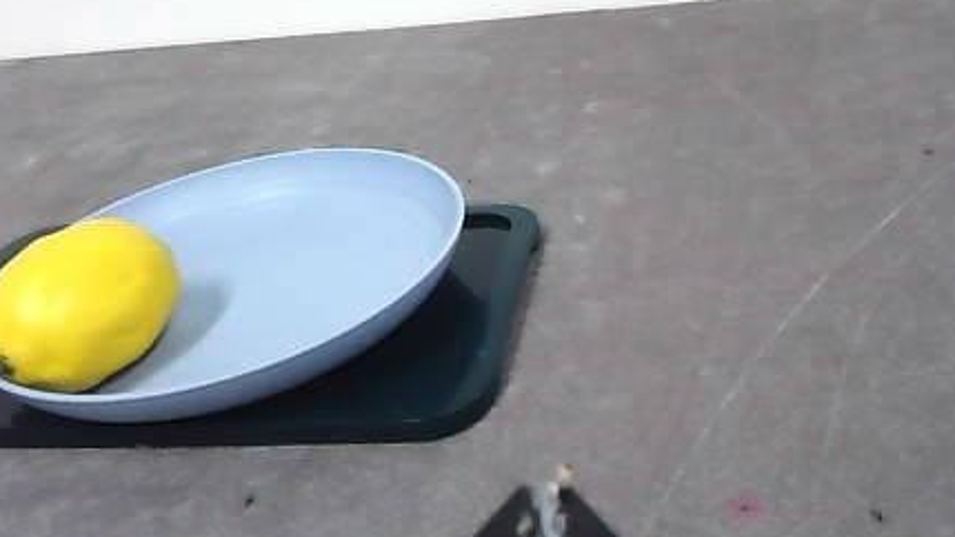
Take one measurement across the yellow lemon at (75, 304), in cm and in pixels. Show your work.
Real span ≈ 5.7 cm
Opposite edges: (35, 240), (118, 371)
Span in pixels = √((118 − 35)² + (371 − 240)²) = 155 px
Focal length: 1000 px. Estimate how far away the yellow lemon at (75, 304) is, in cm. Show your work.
Distance from the camera = focal length × real span ÷ span in pixels = 1000 × 5.7 ÷ 155 = 36.8 cm
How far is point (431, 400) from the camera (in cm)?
35.5
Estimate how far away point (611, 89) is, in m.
0.608
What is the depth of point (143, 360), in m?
0.388
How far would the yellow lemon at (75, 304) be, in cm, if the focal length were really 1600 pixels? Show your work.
Distance from the camera = focal length × real span ÷ span in pixels = 1600 × 5.7 ÷ 155 = 58.8 cm
